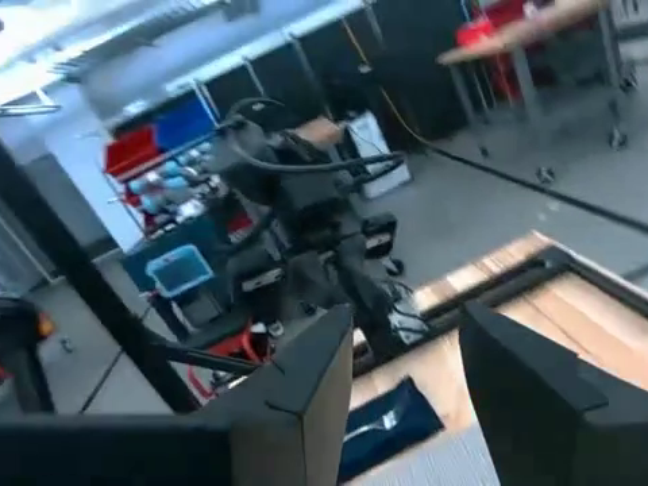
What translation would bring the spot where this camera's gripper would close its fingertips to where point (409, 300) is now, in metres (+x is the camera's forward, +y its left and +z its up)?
(0.795, -0.160, -0.101)

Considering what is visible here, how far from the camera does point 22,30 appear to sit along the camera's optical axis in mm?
4013

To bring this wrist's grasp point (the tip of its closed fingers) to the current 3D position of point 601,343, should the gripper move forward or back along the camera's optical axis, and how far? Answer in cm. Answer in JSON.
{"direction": "forward", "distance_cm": 47.5}

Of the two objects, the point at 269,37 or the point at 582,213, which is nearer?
the point at 582,213

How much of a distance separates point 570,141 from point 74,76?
4.728m

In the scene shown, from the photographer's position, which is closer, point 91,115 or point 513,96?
point 513,96

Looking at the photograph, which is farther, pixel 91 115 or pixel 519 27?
pixel 91 115

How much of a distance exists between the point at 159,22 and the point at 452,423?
4.972 meters

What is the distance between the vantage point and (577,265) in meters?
0.735

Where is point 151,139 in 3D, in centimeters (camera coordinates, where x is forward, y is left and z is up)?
(408.6, 153.6, 92.8)

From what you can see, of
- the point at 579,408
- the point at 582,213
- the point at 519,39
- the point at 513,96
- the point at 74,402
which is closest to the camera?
the point at 579,408

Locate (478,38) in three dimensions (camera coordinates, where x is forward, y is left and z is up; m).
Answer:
(3.397, -1.239, 1.636)

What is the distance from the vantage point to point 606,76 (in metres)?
2.966

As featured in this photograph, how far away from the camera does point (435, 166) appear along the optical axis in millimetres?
4293

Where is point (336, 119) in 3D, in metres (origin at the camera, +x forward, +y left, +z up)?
(4.507, -0.143, 1.266)

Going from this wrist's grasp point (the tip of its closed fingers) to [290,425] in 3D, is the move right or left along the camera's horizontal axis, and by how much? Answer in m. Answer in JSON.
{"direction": "left", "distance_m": 0.024}

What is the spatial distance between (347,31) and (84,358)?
12.722ft

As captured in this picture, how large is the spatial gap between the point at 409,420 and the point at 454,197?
299.9cm

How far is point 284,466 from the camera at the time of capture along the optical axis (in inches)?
1.84

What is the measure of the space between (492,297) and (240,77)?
4.240 metres

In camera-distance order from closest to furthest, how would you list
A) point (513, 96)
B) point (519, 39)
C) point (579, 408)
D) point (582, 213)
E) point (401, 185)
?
point (579, 408) < point (582, 213) < point (519, 39) < point (513, 96) < point (401, 185)

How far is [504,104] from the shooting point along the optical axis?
3937 mm

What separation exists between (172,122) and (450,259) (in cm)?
290.5

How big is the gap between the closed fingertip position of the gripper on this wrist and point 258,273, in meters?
0.351

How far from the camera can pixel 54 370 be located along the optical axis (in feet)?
13.122

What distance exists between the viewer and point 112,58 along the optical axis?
15.101 feet

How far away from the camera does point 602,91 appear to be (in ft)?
9.528
